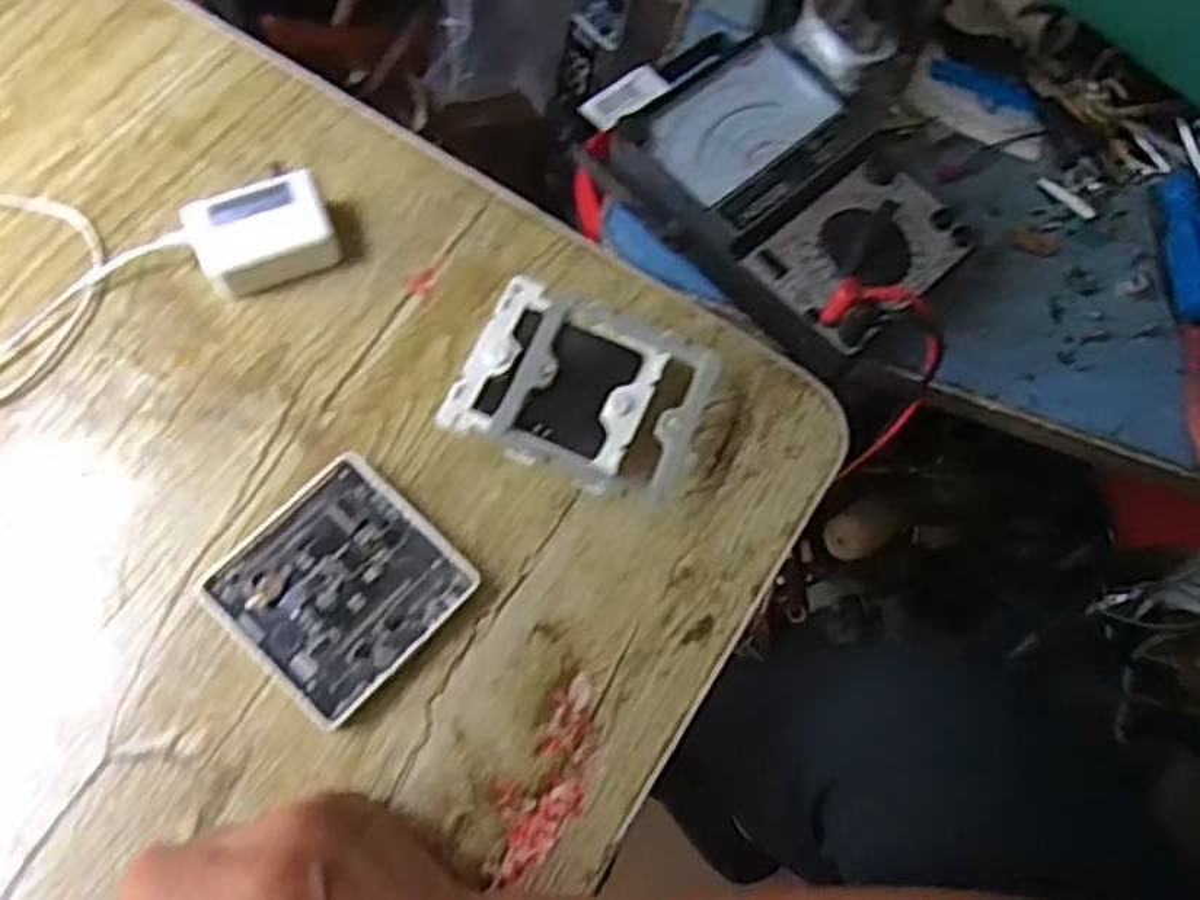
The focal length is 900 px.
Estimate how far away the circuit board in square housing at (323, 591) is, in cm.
39.1
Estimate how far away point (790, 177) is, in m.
0.441
